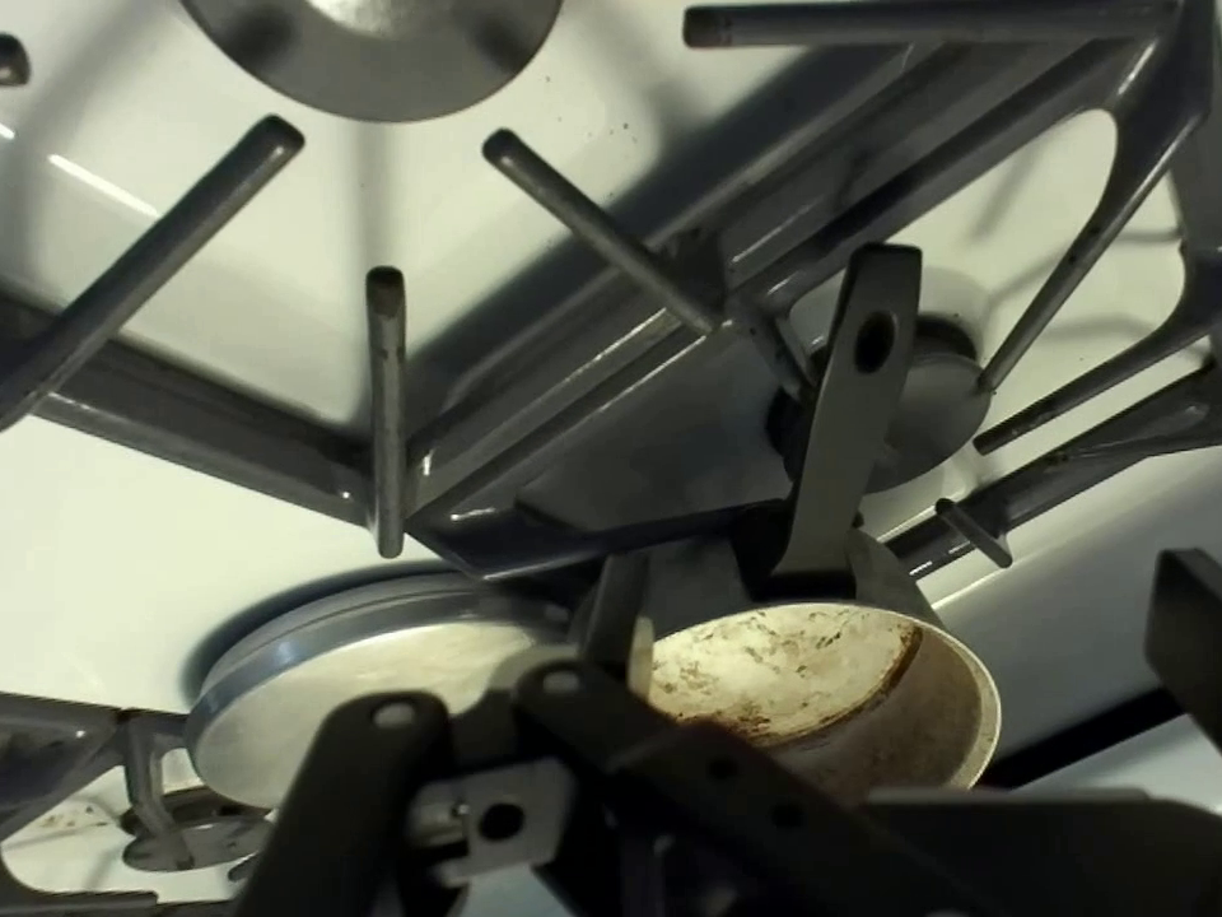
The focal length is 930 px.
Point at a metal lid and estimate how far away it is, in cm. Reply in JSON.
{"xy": [418, 632], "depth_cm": 31.7}
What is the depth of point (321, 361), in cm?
25.9
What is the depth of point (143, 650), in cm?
31.9
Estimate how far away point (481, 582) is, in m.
0.333
